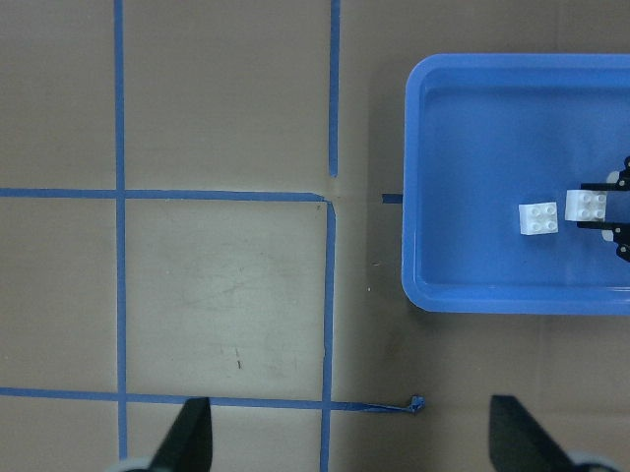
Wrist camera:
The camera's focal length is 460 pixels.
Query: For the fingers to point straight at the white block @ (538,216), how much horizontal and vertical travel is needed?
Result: 0.218 m to the right, 0.043 m up
